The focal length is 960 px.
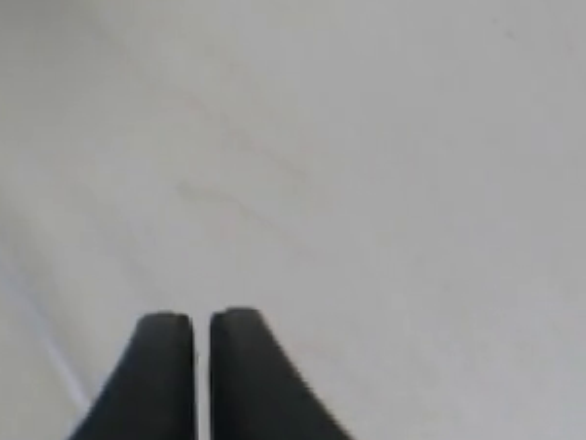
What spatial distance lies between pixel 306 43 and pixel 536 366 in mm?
70

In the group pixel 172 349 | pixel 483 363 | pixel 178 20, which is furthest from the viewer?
pixel 483 363

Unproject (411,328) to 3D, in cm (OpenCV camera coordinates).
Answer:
(2.0, 1.8, 17.1)

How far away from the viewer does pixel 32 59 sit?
0.148 m

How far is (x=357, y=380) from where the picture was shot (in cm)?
17.3

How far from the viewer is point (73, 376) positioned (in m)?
0.168

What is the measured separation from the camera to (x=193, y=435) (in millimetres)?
103

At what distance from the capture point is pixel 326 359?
17.2cm

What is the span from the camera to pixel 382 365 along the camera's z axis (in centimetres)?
17.3

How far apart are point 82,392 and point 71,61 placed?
0.193 feet

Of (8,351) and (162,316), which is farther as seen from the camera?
(8,351)

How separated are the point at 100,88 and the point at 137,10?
0.014 metres

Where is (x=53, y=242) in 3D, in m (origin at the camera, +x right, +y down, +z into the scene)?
(-0.040, 0.004, 0.159)

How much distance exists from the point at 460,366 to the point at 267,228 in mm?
42

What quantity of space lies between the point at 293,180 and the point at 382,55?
0.025m

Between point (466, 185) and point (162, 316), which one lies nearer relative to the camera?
point (162, 316)

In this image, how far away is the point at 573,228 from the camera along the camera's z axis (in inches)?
6.62

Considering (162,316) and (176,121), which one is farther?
(176,121)

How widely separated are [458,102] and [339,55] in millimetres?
21

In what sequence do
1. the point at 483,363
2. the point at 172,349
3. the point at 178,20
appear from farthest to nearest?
the point at 483,363 → the point at 178,20 → the point at 172,349

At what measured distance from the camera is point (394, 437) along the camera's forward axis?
0.583 ft

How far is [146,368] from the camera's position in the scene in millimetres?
101

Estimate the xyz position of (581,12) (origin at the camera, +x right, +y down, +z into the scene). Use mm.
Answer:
(45, -33, 156)
